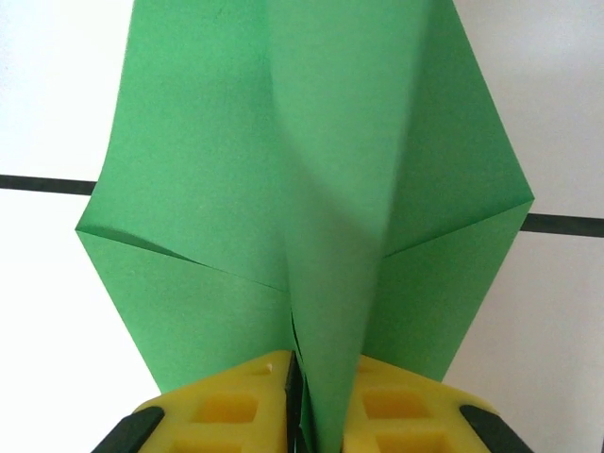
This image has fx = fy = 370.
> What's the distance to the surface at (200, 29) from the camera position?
8.7 centimetres.
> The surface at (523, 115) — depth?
7.8 centimetres.
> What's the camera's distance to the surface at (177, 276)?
9.2 centimetres.
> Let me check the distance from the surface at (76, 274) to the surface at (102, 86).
5.2 centimetres.
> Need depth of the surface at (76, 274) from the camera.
10.5 centimetres.
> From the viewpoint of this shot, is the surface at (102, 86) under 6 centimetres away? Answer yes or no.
No.
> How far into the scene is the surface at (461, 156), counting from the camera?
8.1 centimetres.
